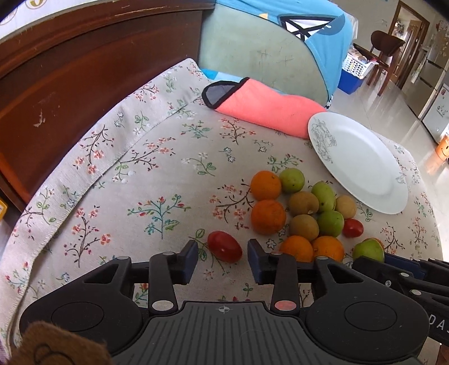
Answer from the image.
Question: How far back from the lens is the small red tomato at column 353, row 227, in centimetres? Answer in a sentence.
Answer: The small red tomato at column 353, row 227 sits 18.9 cm from the camera.

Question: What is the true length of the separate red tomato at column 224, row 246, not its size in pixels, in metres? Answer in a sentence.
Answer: Measured along its longest side, the separate red tomato at column 224, row 246 is about 0.032 m.

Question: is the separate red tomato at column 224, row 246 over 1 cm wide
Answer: yes

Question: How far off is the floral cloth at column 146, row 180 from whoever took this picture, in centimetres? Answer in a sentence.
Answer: From where the picture was taken, the floral cloth at column 146, row 180 is about 20.8 cm away.

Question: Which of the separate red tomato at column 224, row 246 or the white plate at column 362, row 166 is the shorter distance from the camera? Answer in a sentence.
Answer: Depth-wise, of the separate red tomato at column 224, row 246 and the white plate at column 362, row 166, the nearer is the separate red tomato.

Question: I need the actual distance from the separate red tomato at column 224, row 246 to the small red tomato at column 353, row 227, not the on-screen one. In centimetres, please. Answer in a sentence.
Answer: The small red tomato at column 353, row 227 lies at a distance from the separate red tomato at column 224, row 246 of about 13.7 cm.

